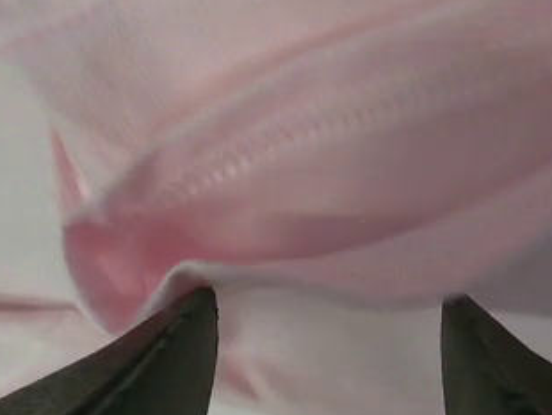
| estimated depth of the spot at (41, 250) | 0.196 meters |
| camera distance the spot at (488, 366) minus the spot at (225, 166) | -0.057 meters |
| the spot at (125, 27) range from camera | 0.156 meters |
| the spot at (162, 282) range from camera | 0.165 meters |
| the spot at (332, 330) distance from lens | 0.164 meters |
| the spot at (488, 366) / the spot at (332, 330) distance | 0.070 meters |
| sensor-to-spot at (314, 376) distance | 0.170 meters |
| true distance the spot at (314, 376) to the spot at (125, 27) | 0.091 meters |
